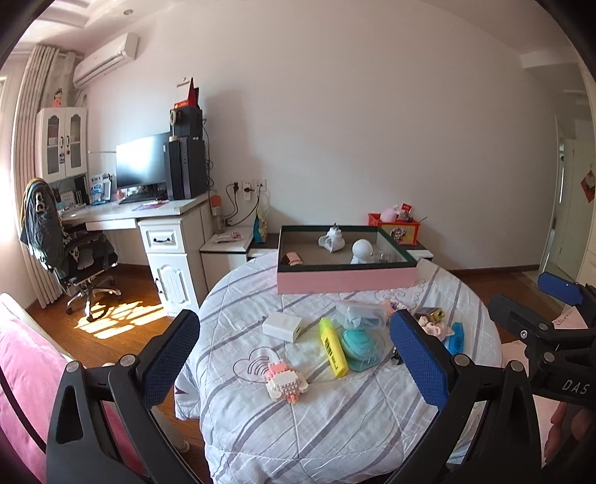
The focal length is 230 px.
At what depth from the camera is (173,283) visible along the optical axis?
123.8 cm

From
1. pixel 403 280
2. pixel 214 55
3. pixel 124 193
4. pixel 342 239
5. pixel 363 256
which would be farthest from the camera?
pixel 124 193

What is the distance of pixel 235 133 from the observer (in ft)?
4.668

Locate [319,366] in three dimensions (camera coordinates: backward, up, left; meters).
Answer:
(-0.264, -0.156, -0.034)

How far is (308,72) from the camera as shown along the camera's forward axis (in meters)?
1.259

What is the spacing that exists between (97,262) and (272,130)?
160.1 cm

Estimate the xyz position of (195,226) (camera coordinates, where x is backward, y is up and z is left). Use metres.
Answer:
(-1.256, 0.111, 0.568)

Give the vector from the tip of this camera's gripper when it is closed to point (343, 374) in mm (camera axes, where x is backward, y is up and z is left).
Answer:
(-114, -124, -62)

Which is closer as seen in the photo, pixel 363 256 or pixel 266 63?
pixel 363 256

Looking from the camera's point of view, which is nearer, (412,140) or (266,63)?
(266,63)

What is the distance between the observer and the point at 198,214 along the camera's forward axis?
129.8 cm

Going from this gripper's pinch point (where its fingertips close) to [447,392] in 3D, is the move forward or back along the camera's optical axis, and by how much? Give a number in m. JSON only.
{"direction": "back", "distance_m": 0.080}

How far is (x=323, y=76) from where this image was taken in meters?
1.265

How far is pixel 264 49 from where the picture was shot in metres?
1.189

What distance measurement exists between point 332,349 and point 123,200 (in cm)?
188.9

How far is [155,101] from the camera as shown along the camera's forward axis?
4.304 feet

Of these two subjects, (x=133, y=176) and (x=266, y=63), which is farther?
(x=133, y=176)

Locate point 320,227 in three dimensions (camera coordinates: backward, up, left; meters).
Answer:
(-0.628, 0.049, -0.077)

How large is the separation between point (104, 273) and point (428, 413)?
2328 millimetres

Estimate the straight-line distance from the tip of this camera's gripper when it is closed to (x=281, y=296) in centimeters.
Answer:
29.7

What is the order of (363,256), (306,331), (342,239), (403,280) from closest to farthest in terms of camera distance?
(306,331)
(403,280)
(363,256)
(342,239)

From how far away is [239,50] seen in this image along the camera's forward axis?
3.900 feet

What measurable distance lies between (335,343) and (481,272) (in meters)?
2.394

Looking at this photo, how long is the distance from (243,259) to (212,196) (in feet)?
1.655

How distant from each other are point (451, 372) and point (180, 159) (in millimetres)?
1427

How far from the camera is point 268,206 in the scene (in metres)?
1.602

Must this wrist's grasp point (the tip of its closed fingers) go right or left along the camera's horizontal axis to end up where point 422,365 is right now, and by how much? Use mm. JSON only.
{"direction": "right", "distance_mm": 51}
